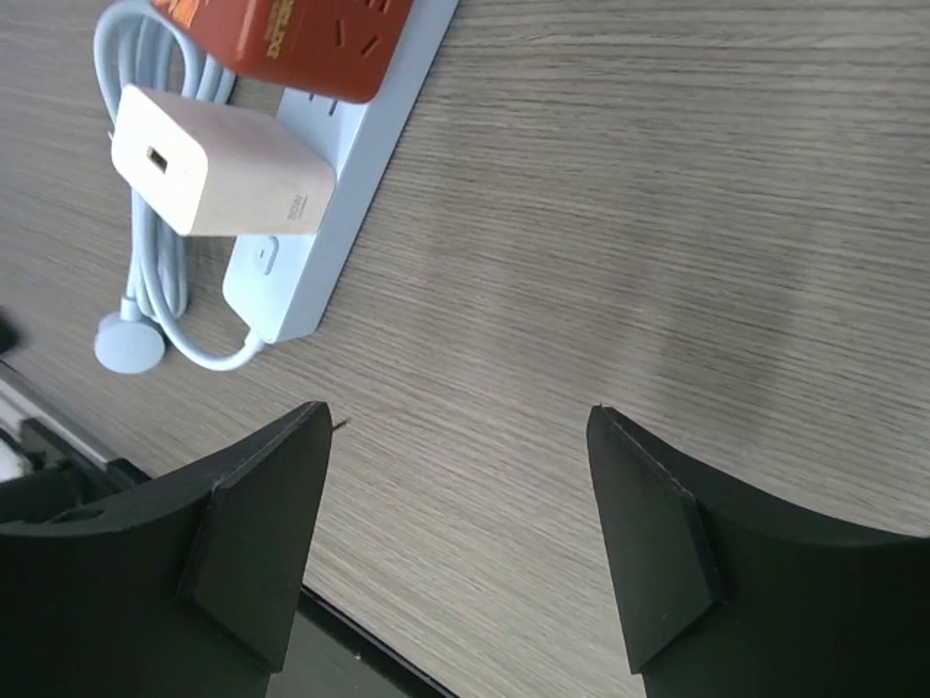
Query: The red cube socket at (321, 47): left or right of the hand?
(A) left (B) right
Result: A
Query: Please report the left/right offset of the plug at (221, 170) from the gripper.
(A) left: 3 inches (B) right: 3 inches
Result: A
Query: What's the approach distance from the fingertips to the red cube socket at (321, 47)?
(A) 1 inch (B) 2 inches (C) 4 inches
Result: C
Query: How far is the white power strip at (279, 284) from the end of the gripper fingers?
(A) 5 inches (B) 3 inches (C) 23 inches (D) 11 inches
Result: A
